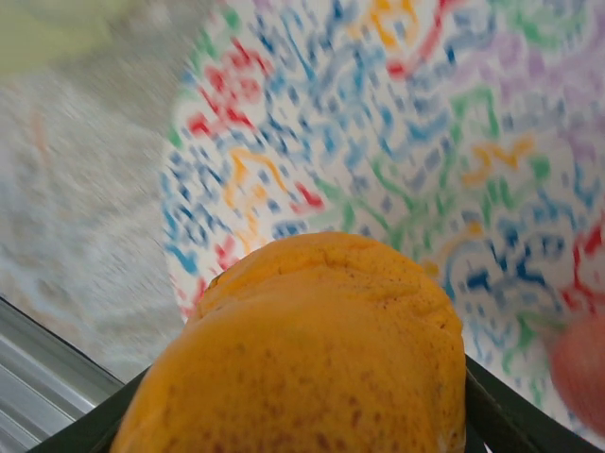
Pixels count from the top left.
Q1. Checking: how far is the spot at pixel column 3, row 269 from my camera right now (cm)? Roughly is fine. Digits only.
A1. 21

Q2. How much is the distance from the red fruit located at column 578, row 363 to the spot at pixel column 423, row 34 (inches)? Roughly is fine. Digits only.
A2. 5

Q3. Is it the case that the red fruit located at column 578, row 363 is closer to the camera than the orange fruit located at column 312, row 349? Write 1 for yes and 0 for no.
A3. 0

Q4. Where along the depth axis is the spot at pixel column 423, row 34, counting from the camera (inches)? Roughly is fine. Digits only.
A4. 5

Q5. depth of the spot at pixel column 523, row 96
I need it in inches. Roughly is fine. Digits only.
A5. 5

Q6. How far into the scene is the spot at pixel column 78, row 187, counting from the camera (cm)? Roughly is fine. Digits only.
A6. 19

